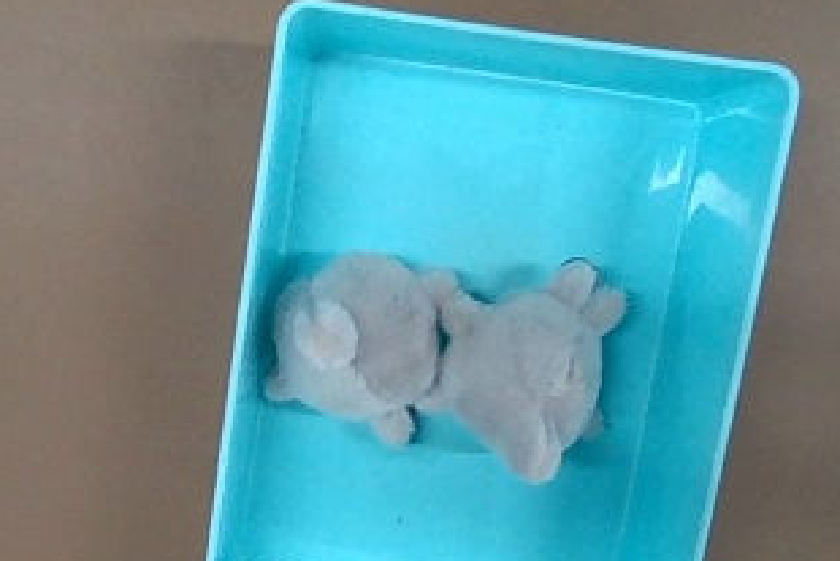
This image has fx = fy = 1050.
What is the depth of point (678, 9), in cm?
57.2
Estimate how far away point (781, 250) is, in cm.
59.0
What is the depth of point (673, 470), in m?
0.559
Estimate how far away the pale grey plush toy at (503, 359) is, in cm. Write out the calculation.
True size: about 8.2 cm
Endpoints: (447, 347), (600, 381)
Size in the image = sqrt((600 - 447)^2 + (381 - 347)^2) = 157 px
Depth = focal length * true size / size in the image = 1050 * 8.2 / 157 = 54.8 cm
